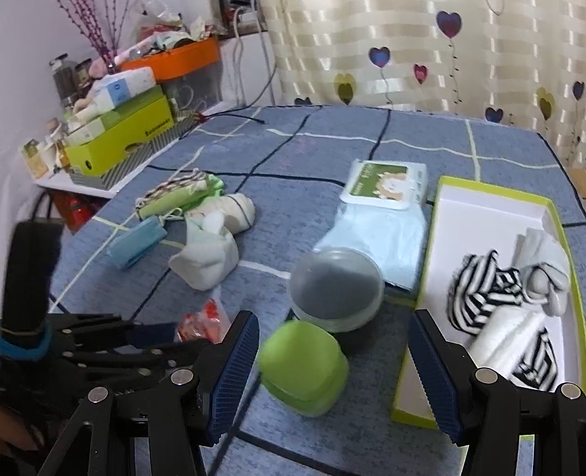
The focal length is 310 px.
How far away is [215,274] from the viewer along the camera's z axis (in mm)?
301

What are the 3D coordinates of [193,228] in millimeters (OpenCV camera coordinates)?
(-103, -9, 302)

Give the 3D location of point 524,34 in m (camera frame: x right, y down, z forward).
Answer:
(0.460, -0.429, 0.385)

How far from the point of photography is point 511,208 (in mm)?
305

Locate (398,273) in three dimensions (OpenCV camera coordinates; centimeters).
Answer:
(8.6, 2.9, 23.8)

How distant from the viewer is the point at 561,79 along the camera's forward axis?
1.262 feet

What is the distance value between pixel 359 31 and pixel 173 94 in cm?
51.7

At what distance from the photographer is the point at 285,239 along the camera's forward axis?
13.46 inches

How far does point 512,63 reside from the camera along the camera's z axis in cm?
44.1

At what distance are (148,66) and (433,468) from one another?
909 millimetres

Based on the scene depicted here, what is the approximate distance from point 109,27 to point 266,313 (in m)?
1.088

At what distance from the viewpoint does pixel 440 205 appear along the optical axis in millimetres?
338

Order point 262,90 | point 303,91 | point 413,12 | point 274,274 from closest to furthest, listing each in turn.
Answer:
1. point 274,274
2. point 413,12
3. point 303,91
4. point 262,90

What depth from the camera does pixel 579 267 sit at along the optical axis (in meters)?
0.223

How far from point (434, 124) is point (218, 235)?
0.465 meters

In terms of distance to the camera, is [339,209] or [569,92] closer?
[339,209]

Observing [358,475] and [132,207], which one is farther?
[132,207]

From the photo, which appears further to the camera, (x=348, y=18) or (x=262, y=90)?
(x=262, y=90)

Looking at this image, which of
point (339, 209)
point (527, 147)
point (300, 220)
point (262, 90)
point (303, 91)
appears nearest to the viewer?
point (339, 209)

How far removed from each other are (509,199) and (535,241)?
0.337ft

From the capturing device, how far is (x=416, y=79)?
57.4cm

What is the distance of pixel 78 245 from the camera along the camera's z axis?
418mm

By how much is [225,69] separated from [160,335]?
837 millimetres
